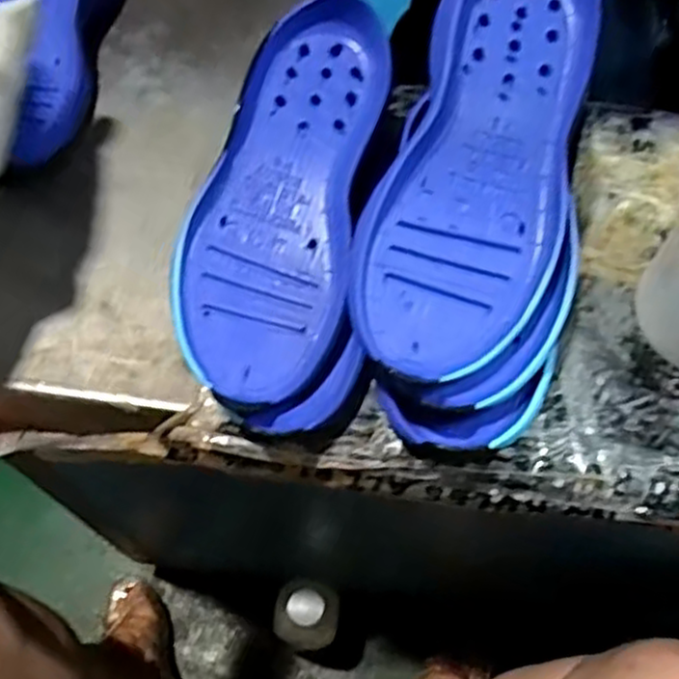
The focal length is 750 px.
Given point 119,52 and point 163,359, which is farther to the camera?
point 119,52

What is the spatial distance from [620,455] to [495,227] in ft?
0.408

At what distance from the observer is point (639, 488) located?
1.176 ft

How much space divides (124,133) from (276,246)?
0.504ft

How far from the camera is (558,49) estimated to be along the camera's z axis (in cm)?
35.7

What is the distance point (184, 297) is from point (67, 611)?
0.774 metres

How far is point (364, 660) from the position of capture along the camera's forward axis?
3.087 feet

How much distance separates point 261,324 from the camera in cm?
36.4

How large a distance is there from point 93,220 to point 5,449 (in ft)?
0.469

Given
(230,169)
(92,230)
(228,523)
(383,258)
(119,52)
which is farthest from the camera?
(228,523)

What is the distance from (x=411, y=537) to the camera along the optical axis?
34.58 inches

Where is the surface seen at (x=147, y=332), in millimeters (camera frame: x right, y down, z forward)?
(-104, -4, 401)

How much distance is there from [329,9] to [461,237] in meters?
0.138

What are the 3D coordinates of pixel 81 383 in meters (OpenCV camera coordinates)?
(-0.135, 0.023, 0.386)

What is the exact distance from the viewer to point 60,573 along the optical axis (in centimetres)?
99.1

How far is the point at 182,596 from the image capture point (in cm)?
97.5

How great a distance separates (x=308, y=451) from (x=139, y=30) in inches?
12.06

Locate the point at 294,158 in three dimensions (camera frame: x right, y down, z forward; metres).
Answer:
(-0.023, -0.089, 0.380)

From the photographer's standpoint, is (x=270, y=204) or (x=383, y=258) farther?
(x=270, y=204)

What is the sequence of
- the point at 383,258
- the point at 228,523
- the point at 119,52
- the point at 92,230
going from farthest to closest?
the point at 228,523
the point at 119,52
the point at 92,230
the point at 383,258

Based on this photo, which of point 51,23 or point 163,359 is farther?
point 51,23

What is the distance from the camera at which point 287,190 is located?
377mm

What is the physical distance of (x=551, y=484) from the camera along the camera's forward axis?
1.182 ft
